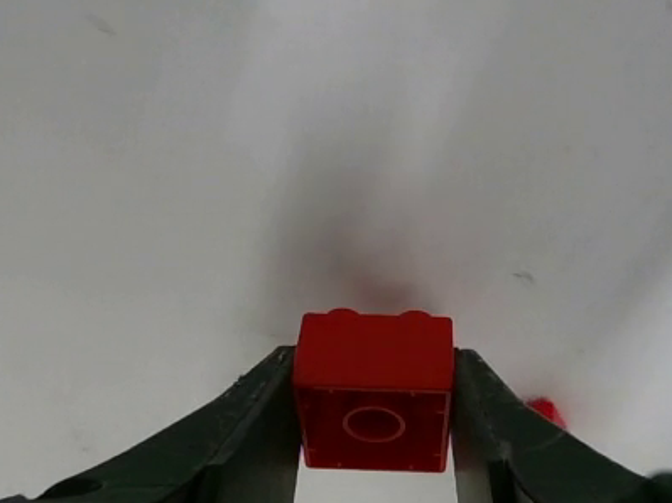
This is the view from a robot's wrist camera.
Tell me the distance from the camera to point x=468, y=211. (in meters) -> 0.136
Tell me the distance from the camera to point x=566, y=358. (in meters) -> 0.157
Tell me the distance from the camera to point x=179, y=21. (in meters) -> 0.123
